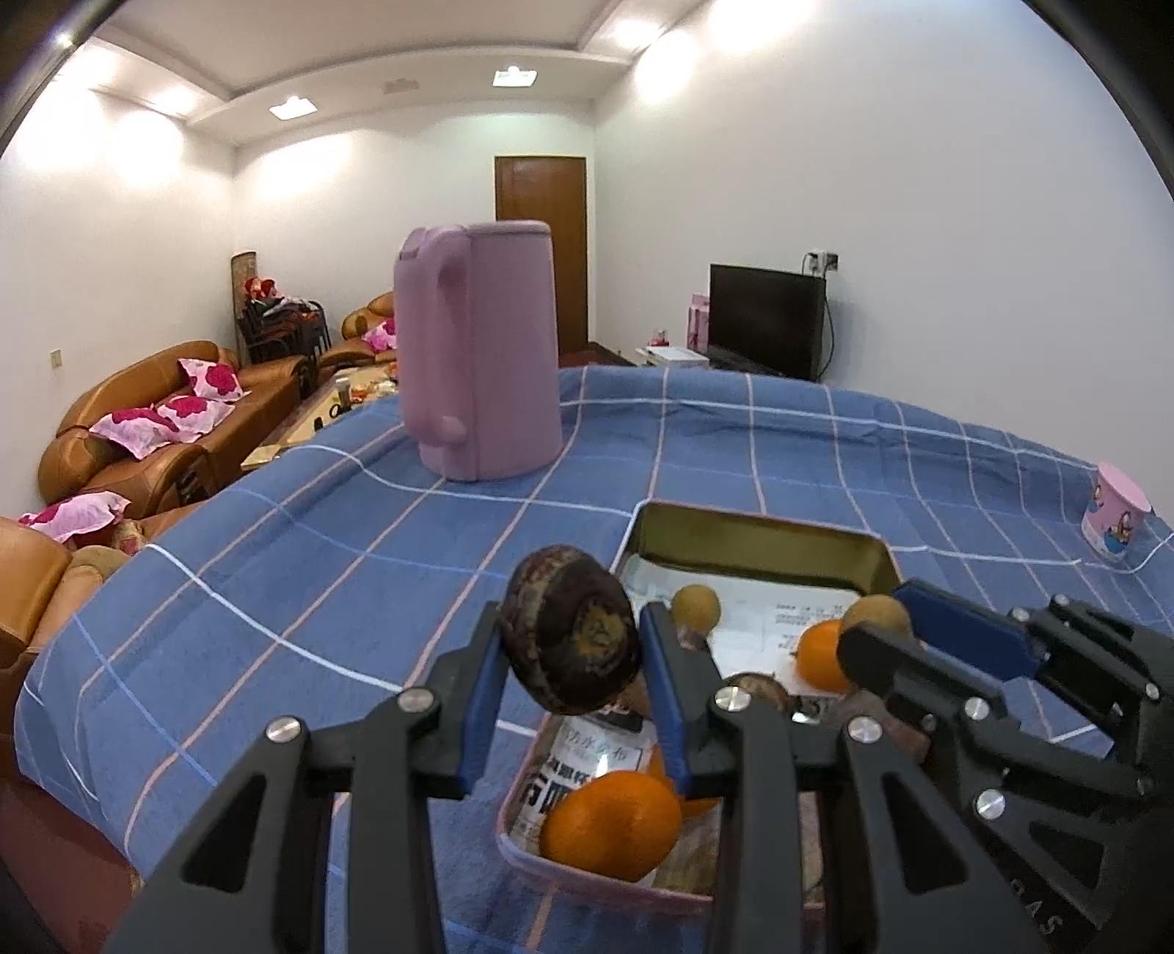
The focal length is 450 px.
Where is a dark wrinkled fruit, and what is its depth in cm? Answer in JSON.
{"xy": [569, 627], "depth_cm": 10.1}
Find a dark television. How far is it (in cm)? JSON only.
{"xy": [764, 316], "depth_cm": 165.6}
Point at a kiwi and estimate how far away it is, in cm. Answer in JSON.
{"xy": [695, 607], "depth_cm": 21.3}
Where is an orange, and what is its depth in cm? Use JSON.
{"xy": [617, 826], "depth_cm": 10.1}
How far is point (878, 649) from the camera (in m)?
0.094
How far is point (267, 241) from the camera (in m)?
2.934
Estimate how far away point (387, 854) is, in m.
0.042
